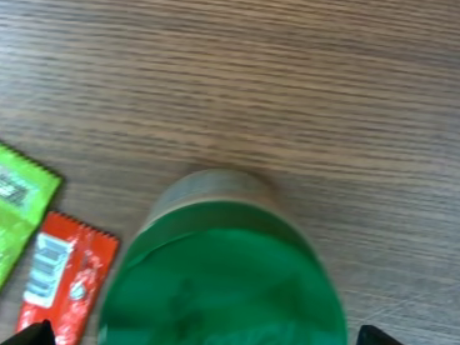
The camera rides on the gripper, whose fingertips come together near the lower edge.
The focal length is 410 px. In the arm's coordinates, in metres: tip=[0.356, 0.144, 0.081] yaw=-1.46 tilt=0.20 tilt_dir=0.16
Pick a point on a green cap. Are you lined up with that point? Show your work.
Green cap: at (223, 325)
Where the gripper would land: (203, 325)
Gap right in the image ≈ 0.005 m
Gap up in the image ≈ 0.000 m
Image right, in the arm's axes = (cos(yaw), sin(yaw)) = (cos(-1.46), sin(-1.46)) = (0.111, -0.994)
Image up, in the arm's axes = (-sin(yaw), cos(yaw)) = (0.994, 0.111)
Move = gap right × image right + gap up × image up = 0.005 × (0.111, -0.994) + 0.000 × (0.994, 0.111) = (0.001, -0.005) m
New position = tip + move = (0.356, 0.144) + (0.001, -0.005) = (0.357, 0.139) m
Length of the move = √(0.001² + (-0.005)²) = 0.005 m
Lined up (within 0.02 m)? 0.005 < 0.02, so yes
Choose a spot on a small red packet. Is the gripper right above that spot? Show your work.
Small red packet: at (75, 248)
Where the gripper would land: (203, 325)
Gap right in the image ≈ -0.059 m
Gap up in the image ≈ -0.009 m, ignoring height (the point only appears above the landing spot because of the viewpoint)
Image right, in the arm's axes = (cos(yaw), sin(yaw)) = (cos(-1.46), sin(-1.46)) = (0.111, -0.994)
Image up, in the arm's axes = (-sin(yaw), cos(yaw)) = (0.994, 0.111)
Move = gap right × image right + gap up × image up = -0.059 × (0.111, -0.994) + (-0.009) × (0.994, 0.111) = (-0.015, 0.058) m
New position = tip + move = (0.356, 0.144) + (-0.015, 0.058) = (0.341, 0.202) m
Length of the move = √((-0.015)² + 0.058²) = 0.060 m
Lined up (within 0.02 m)? 0.060 ≥ 0.02, so no
